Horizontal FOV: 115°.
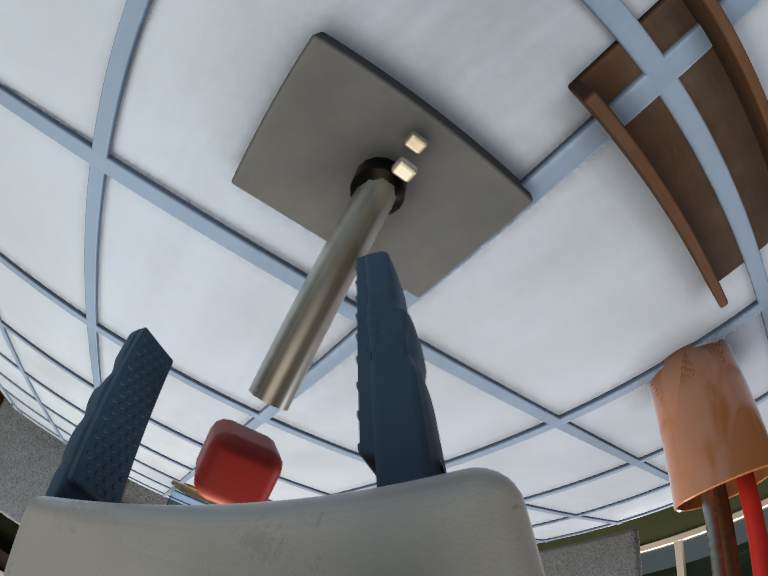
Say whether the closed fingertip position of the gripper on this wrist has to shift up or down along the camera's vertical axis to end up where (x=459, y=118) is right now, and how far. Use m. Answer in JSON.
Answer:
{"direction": "up", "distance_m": 0.084}

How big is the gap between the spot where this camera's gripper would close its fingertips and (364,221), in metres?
0.045

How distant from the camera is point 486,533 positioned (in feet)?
0.135

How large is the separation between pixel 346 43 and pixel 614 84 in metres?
0.133

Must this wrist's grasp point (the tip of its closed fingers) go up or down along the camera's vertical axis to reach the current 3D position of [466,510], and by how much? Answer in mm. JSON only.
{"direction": "down", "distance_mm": 32}

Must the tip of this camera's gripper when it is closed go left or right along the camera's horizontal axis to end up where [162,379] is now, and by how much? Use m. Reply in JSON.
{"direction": "left", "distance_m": 0.088}

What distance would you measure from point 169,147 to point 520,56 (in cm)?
20.9

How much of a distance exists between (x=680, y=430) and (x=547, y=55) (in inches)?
11.90

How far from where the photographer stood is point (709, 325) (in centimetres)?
25.1

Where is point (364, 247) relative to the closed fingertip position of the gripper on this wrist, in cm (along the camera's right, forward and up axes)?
(-0.2, 3.6, 1.6)

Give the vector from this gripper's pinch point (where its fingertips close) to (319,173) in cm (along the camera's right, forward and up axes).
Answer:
(-2.7, 5.9, 5.9)

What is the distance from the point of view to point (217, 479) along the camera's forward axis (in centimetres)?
13.2

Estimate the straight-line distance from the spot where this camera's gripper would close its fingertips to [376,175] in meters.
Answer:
0.065

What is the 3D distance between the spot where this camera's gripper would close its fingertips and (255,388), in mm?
67

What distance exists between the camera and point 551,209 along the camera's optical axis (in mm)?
207

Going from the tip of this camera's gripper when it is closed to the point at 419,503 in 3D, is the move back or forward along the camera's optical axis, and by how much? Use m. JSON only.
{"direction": "back", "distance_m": 0.089}

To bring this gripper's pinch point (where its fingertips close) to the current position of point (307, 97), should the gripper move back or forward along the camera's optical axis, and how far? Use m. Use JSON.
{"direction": "forward", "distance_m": 0.030}

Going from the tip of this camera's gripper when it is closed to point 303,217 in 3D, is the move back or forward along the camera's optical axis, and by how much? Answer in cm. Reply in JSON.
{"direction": "forward", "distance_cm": 8.0}

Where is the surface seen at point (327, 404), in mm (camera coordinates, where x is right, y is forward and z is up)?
(-61, 400, -126)

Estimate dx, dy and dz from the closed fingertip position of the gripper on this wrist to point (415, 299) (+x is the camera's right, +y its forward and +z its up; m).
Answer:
(0.029, 0.127, -0.010)
